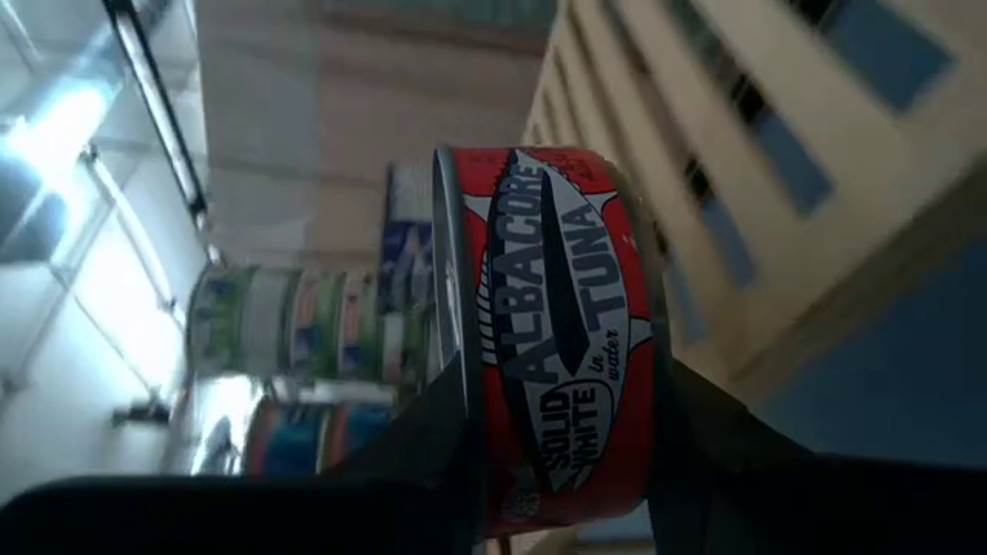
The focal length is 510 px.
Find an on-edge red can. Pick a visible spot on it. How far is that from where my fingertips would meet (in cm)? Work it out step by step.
Where the fingertips would meet: pixel (546, 367), depth ≈ 10.9 cm
On-edge red can: pixel (552, 270), depth ≈ 8.2 cm
Forward = object depth - fingertip depth = 8.2 - 10.9 = -2.7 cm
Right of the fingertips ≈ -0.2 cm
Down from the fingertips ≈ -2.0 cm
Straight-line distance = sqrt(forward^2 + right^2 + down^2) = sqrt((-2.7)^2 + (-0.2)^2 + (-2.0)^2) = 3.4 cm
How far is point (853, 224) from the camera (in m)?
0.10
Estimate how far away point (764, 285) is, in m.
0.13
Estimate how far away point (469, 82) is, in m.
1.60
